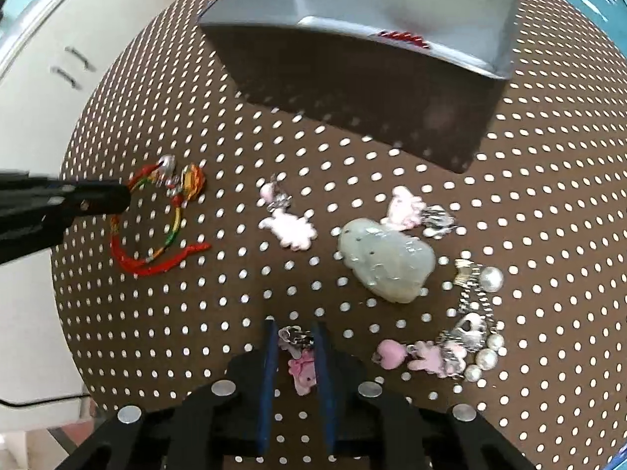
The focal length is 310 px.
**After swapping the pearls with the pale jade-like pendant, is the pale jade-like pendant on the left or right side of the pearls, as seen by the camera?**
right

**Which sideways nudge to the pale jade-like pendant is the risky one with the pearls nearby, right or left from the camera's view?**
right

